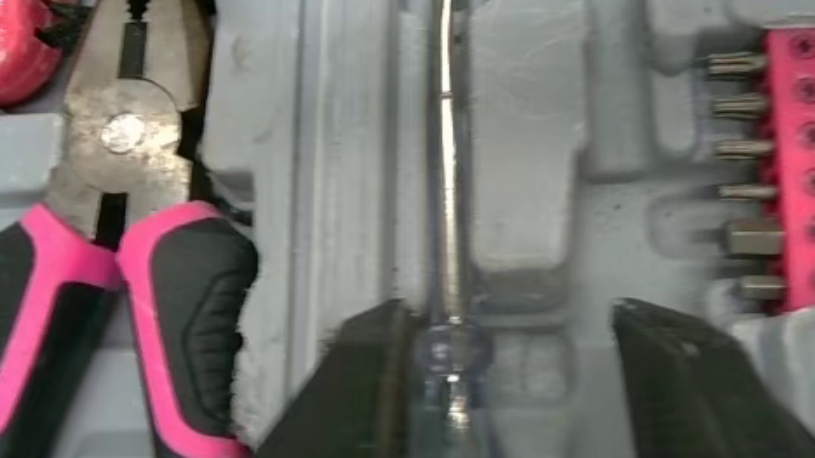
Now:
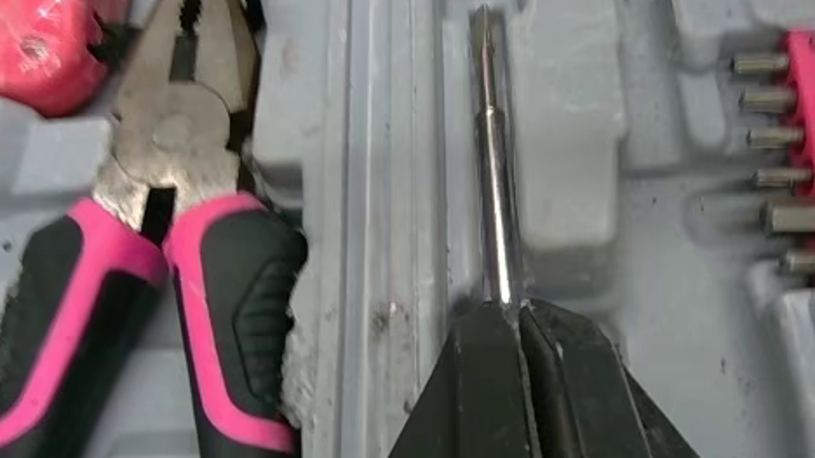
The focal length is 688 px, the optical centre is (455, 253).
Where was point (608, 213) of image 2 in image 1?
[561, 234]
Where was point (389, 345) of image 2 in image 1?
hidden
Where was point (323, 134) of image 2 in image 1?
[273, 142]
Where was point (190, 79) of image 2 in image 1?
[140, 74]
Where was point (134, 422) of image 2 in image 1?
[101, 421]
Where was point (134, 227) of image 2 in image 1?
[88, 235]
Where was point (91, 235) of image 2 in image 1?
[43, 248]
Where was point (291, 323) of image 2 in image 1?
[242, 340]
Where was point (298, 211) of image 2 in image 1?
[253, 216]
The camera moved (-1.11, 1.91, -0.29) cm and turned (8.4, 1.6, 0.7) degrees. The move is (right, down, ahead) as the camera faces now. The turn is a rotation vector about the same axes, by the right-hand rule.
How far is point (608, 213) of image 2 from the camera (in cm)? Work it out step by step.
Match in image 1: (561, 234)
Lens distortion: small
With the camera's turn undone = (561, 234) rotated by (-8.4, -1.6, -0.7) degrees = (542, 334)
Shift in y = 334 - 213 = 121 px
Pixels from centre = 334 - 253 = 81 px
Depth = (focal length · move down - pixels from centre · move ahead) / shift = (688 · 1.91 - 81 · (-0.29)) / 121 = (1314.08 - (-23.49)) / 121 = 1337.57 / 121 = 11.1 cm
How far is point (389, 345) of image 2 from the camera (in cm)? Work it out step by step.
Match in image 1: hidden, so can't triangulate
Estimated depth ≈ 10.2 cm
